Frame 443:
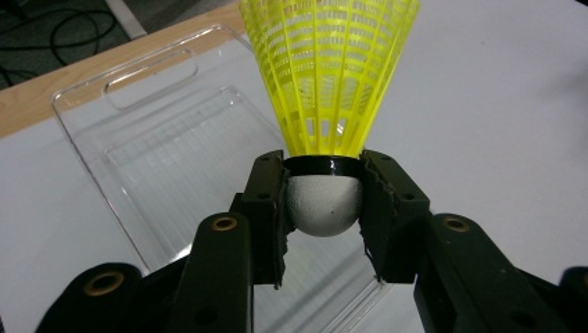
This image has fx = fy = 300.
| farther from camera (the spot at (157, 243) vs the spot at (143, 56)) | the spot at (143, 56) |
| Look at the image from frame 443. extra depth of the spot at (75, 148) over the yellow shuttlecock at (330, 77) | 19.5 cm |
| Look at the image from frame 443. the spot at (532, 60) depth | 39.7 cm |
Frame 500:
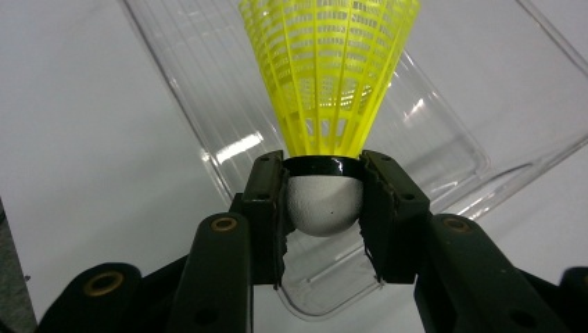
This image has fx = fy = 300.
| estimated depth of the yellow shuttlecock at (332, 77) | 8.9 cm |
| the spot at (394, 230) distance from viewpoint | 7.5 cm |
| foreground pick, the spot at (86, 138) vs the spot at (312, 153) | the spot at (312, 153) |
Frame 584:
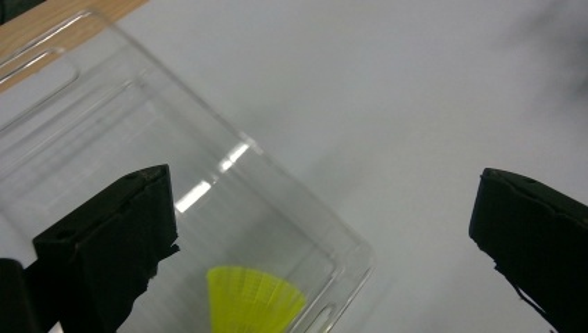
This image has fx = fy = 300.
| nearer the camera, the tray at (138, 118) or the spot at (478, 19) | the tray at (138, 118) |
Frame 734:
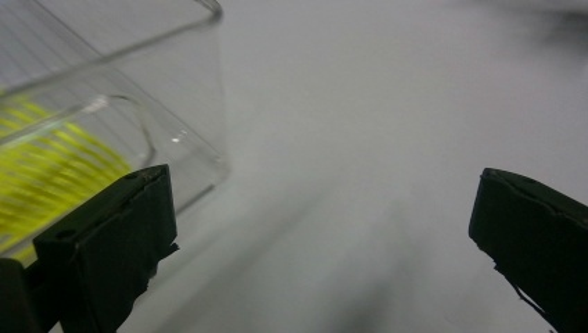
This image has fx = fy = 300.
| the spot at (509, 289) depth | 12.8 cm |
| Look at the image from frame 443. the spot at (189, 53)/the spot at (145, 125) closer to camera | the spot at (145, 125) |
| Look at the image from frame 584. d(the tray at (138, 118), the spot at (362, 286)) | 23.6 cm |
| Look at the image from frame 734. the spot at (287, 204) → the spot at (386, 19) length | 21.8 cm |
